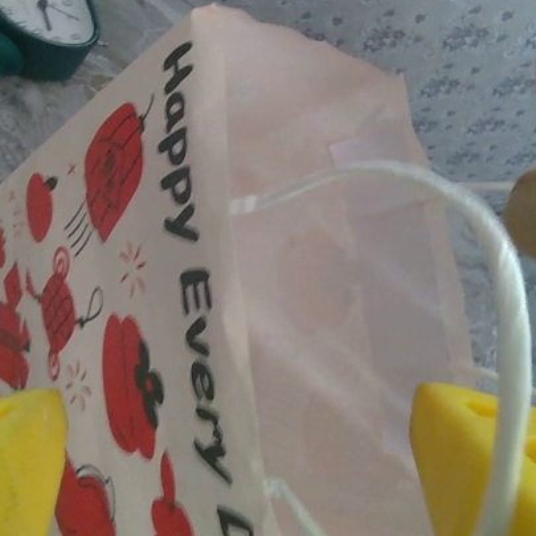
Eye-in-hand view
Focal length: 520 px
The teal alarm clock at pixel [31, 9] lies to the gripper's left.
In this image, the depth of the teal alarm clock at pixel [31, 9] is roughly thirty-seven centimetres.
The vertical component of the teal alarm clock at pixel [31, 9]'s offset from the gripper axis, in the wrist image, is five centimetres up.
